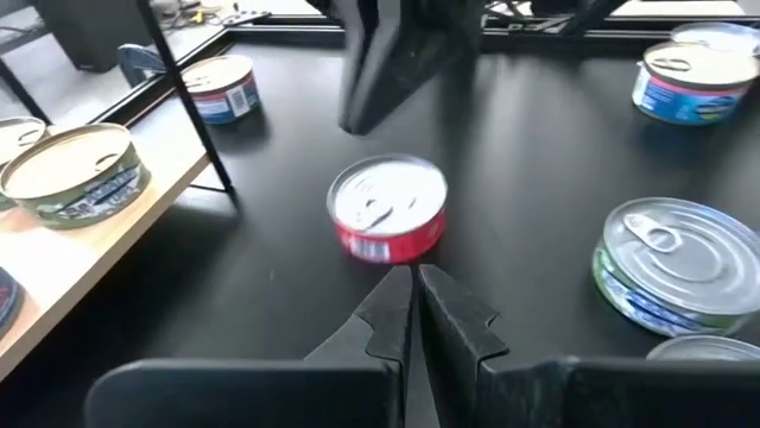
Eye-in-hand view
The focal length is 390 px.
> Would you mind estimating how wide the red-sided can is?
about 78 mm
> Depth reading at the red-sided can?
about 257 mm
